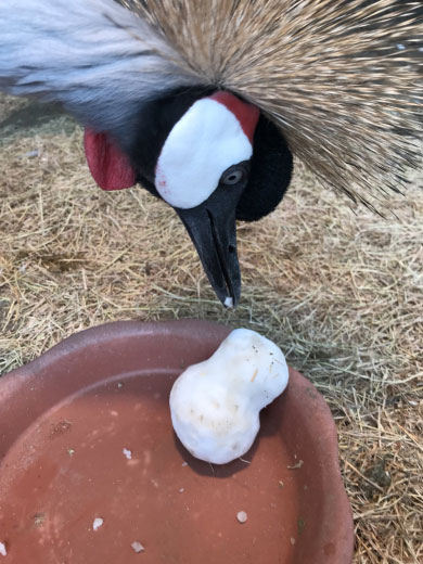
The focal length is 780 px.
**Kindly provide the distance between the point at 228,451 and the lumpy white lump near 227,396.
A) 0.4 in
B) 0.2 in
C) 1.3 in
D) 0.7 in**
C

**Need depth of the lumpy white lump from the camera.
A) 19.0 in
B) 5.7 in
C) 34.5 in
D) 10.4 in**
A

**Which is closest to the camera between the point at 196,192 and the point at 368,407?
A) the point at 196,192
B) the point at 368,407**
A

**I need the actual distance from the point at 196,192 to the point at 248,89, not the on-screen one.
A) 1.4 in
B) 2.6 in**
B

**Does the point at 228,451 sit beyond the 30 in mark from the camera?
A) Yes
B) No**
B

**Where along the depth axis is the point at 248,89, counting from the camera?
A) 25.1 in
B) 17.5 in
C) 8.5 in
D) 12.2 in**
B

